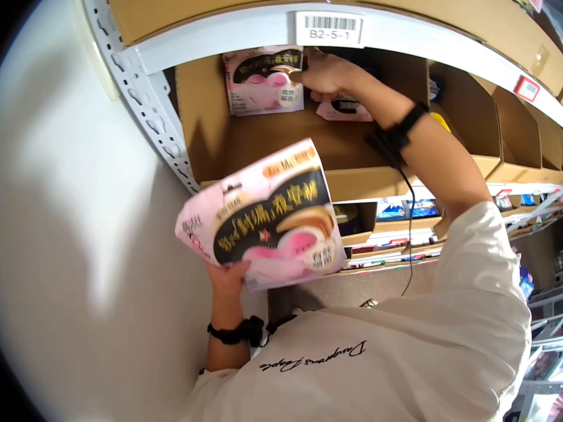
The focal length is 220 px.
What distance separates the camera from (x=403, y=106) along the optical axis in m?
0.219

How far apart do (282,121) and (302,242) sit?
40.2cm

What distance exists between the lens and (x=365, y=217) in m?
0.677

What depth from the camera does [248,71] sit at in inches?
17.58

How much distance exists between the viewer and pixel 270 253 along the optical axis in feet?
0.917

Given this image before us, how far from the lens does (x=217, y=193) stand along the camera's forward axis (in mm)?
258

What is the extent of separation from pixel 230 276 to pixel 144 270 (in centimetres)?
19.0

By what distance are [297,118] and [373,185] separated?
303 millimetres

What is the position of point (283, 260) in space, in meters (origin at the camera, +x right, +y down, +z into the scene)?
(0.003, 0.067, 0.290)

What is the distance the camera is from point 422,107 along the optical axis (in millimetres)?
216

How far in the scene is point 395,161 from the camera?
30.0cm

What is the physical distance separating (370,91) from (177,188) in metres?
0.366

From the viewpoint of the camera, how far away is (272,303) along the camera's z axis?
1.520m

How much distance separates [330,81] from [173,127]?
0.233 meters

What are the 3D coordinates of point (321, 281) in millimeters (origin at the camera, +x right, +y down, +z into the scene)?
(282, 516, 1499)

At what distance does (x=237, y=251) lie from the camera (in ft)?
0.904

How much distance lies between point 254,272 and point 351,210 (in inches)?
21.26

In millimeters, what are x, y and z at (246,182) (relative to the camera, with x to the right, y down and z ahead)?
(-42, -33, 250)
